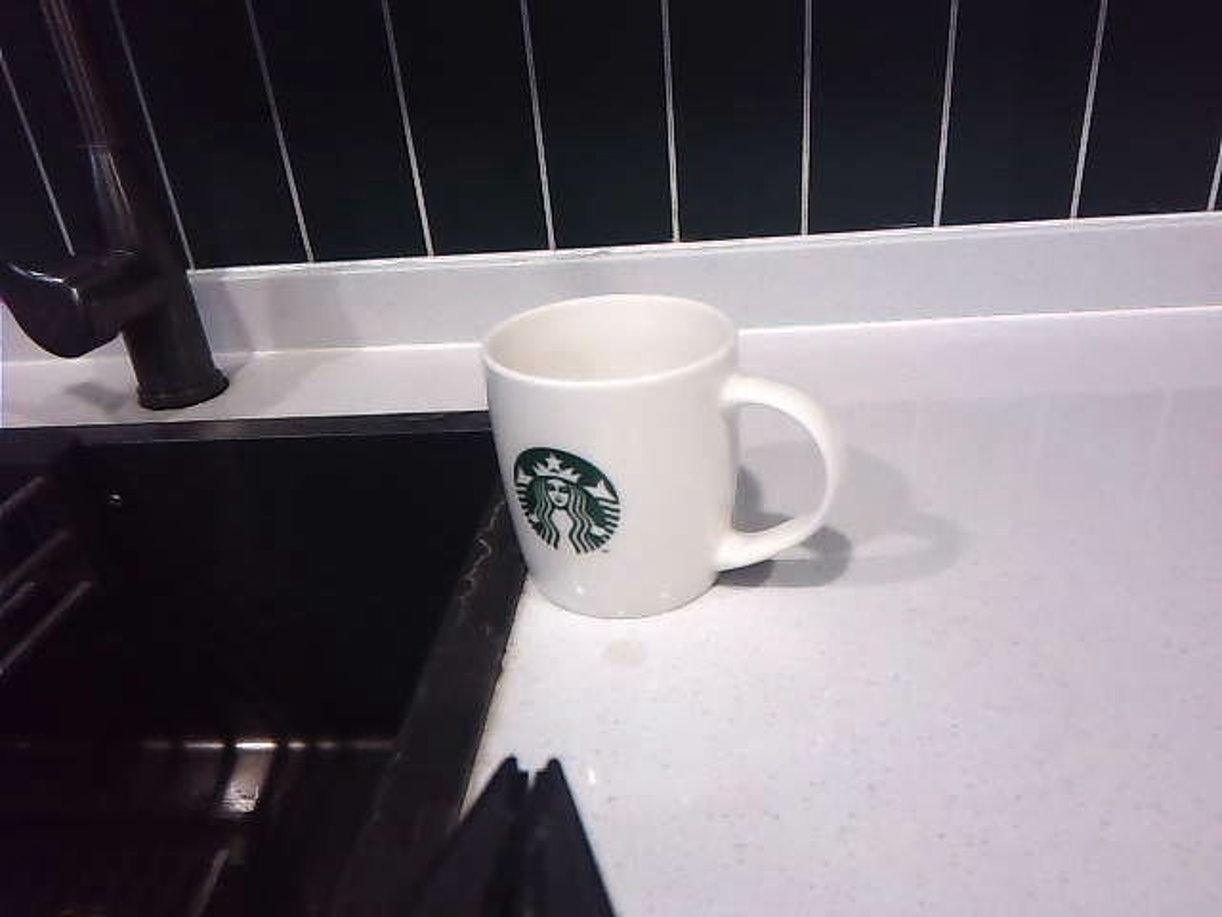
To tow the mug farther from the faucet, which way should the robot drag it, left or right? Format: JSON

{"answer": "right"}

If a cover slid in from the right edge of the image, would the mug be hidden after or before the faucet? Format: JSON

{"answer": "before"}

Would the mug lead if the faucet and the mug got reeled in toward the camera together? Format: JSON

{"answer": "yes"}

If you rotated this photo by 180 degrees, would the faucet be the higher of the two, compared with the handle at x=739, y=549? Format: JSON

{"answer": "no"}

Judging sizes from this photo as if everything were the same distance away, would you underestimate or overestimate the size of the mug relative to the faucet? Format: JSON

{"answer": "overestimate"}

